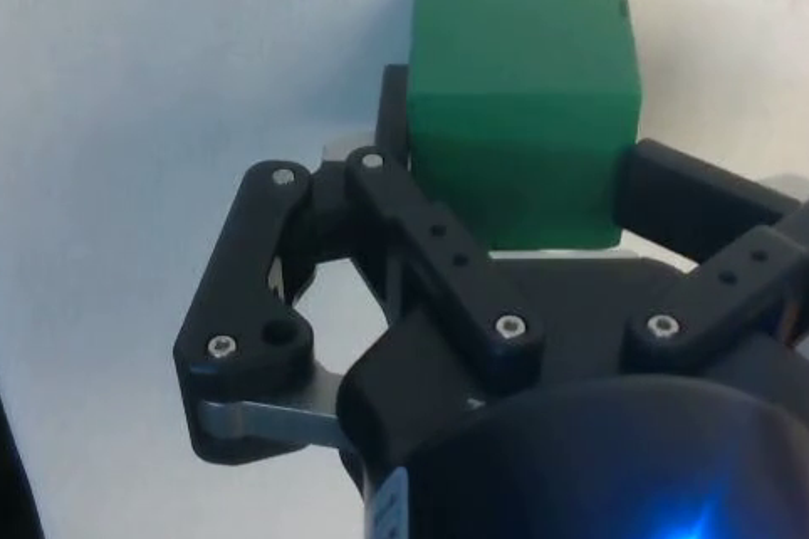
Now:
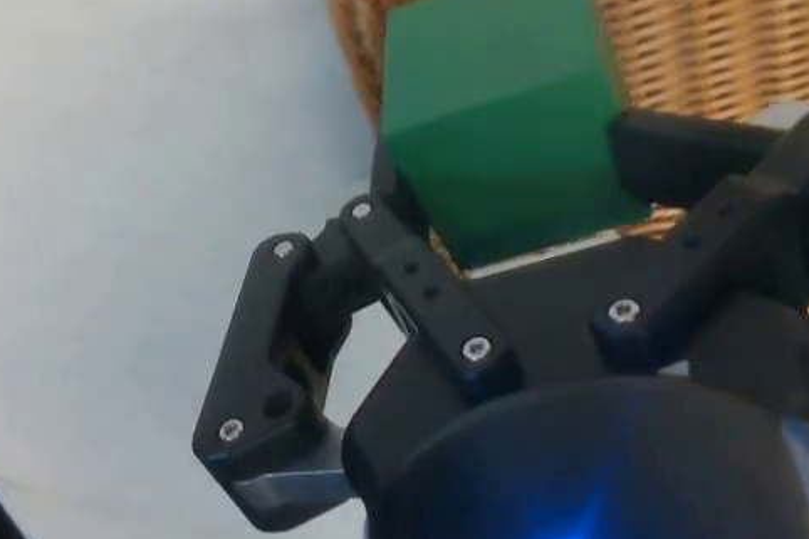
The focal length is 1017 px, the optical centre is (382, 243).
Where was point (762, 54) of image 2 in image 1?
out of view
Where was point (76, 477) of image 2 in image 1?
out of view
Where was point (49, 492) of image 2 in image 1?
out of view
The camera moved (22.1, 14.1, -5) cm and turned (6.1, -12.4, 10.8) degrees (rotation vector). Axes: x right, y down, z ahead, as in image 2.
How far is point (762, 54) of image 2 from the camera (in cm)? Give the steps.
Same point in image 1: out of view, so can't triangulate
Depth by eye ≈ 35.6 cm
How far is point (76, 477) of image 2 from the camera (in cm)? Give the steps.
Same point in image 1: out of view, so can't triangulate
Depth by eye ≈ 56.7 cm
